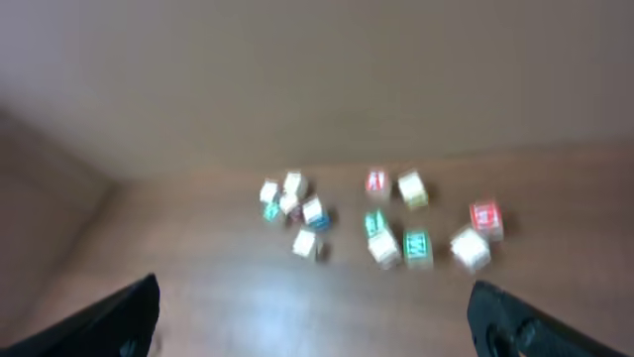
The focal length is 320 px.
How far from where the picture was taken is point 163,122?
627 millimetres

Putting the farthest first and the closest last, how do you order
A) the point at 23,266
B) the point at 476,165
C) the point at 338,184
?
the point at 23,266 > the point at 338,184 > the point at 476,165

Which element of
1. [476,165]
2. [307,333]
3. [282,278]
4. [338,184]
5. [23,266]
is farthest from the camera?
[23,266]

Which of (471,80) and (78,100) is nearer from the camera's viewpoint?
(471,80)

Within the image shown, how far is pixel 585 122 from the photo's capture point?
0.384 meters

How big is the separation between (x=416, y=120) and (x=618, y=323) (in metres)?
0.300

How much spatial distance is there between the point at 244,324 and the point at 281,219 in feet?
0.563

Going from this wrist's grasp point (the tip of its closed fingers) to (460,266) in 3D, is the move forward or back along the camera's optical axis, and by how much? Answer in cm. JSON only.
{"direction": "forward", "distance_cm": 29.2}

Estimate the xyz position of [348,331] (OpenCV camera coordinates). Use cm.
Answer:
(4.3, 19.4, 40.2)

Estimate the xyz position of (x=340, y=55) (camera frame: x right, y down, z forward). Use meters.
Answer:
(0.032, -0.150, 0.394)

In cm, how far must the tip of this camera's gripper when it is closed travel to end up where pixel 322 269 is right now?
38.9

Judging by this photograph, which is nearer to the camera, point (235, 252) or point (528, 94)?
point (528, 94)

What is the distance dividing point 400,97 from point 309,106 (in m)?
0.135

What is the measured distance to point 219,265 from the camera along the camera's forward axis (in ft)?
1.870

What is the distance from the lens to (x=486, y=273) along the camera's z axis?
1.212 ft

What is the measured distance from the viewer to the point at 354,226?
0.489 metres

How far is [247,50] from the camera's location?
425 millimetres

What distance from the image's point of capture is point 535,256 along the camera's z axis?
357 millimetres

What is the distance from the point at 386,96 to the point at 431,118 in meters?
0.071

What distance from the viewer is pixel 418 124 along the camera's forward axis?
457 mm

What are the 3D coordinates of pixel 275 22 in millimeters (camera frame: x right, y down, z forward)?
(-45, -183, 378)

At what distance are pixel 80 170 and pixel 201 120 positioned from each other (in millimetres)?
577

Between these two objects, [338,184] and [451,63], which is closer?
[451,63]

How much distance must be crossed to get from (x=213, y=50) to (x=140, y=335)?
42.3 centimetres

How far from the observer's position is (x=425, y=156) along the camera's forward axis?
50.4cm

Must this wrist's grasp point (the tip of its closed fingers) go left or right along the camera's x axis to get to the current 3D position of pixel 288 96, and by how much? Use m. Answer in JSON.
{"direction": "left", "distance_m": 0.037}

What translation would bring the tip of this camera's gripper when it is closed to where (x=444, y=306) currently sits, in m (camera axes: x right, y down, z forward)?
(0.151, 0.115, 0.274)
